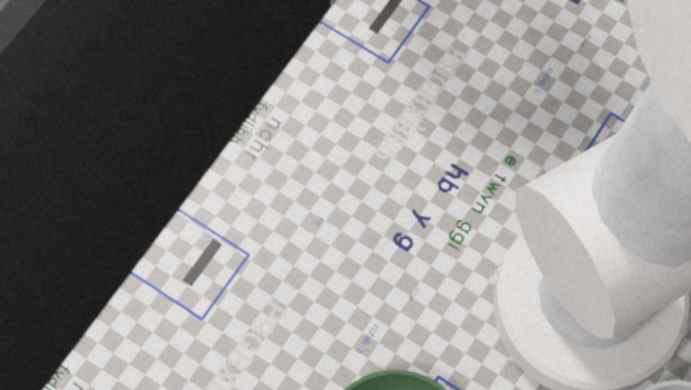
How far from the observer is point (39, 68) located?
0.988 m

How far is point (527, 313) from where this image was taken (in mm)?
940

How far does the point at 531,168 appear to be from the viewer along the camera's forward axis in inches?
39.98

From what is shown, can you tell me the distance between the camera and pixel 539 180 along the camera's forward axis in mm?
779

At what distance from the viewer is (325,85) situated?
3.407 feet

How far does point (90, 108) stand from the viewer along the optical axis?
1.107 m

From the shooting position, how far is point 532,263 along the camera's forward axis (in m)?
0.953

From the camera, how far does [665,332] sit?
0.936 m

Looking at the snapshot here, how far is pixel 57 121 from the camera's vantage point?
1.066m

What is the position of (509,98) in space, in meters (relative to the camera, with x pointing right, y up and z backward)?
(0.123, 0.073, -1.035)
